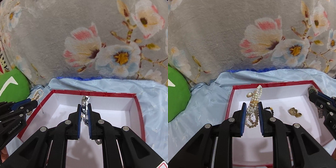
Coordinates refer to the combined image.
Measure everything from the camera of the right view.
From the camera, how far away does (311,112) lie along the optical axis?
242mm

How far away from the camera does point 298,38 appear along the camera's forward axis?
26.8cm

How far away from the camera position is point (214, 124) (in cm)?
24.4

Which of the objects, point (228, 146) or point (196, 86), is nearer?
point (228, 146)

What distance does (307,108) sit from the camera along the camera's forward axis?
10.37 inches

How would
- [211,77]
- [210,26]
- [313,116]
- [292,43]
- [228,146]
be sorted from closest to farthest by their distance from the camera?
[228,146] → [210,26] → [313,116] → [292,43] → [211,77]

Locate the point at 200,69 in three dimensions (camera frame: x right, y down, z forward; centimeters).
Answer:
(-26.1, -7.2, 33.9)

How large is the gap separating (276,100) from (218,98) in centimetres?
24.9

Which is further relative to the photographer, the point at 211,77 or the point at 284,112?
the point at 211,77

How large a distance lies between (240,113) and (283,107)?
24.6 centimetres

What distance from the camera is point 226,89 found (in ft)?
1.154

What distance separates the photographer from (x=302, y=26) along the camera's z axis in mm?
219

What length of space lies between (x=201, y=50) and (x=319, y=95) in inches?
16.20

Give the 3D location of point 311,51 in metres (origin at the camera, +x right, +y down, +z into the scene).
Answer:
(0.332, -0.177, 0.321)

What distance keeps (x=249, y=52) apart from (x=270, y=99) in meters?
0.218

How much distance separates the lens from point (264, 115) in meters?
0.084

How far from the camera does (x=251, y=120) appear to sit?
0.378ft
